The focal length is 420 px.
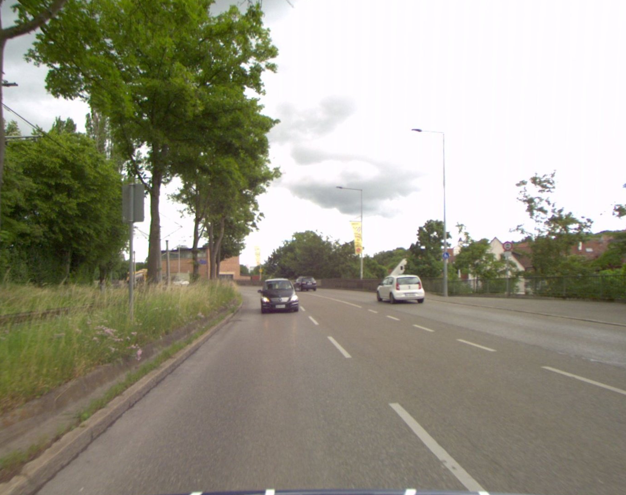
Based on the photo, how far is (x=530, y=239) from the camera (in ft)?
99.3

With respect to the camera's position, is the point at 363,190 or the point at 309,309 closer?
the point at 309,309

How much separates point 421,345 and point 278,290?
10.7 m

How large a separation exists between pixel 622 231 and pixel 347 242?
4095cm

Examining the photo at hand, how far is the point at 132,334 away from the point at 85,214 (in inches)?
1428

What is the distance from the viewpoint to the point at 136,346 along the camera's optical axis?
684 cm

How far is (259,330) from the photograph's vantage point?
13.6 meters

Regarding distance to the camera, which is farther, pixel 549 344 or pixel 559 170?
pixel 559 170

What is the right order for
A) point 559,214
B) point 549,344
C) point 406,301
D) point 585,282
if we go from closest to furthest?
point 549,344 → point 406,301 → point 585,282 → point 559,214

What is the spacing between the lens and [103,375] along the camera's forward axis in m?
5.41

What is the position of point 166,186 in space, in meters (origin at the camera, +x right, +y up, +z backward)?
(-5.27, 2.12, -14.52)

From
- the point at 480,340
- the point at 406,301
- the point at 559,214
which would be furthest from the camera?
the point at 559,214

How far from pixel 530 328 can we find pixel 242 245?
35282 millimetres

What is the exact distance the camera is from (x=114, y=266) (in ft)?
201

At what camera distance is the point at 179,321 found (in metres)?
10.2

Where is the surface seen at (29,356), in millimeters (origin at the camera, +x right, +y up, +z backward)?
(-3329, -1262, -4461)

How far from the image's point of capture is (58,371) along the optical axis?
14.3 ft

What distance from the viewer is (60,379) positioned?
4525 millimetres

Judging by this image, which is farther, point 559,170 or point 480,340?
point 559,170

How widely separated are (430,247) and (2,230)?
122 ft

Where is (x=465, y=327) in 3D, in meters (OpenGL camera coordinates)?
(4.45, -2.42, -12.77)

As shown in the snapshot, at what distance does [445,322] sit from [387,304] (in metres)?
8.22

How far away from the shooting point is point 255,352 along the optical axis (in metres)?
9.30
